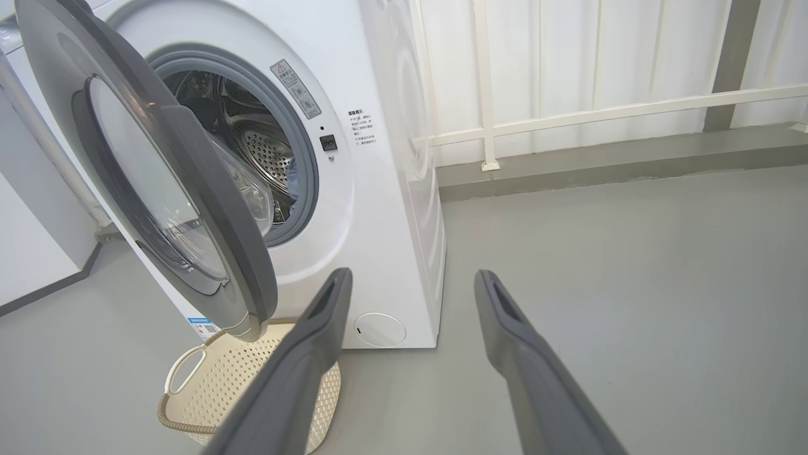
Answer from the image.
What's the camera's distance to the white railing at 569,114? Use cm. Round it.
113 cm.
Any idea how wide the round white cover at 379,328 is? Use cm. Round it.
10 cm.
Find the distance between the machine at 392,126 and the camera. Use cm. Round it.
44 cm.
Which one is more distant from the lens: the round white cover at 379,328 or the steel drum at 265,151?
The steel drum.
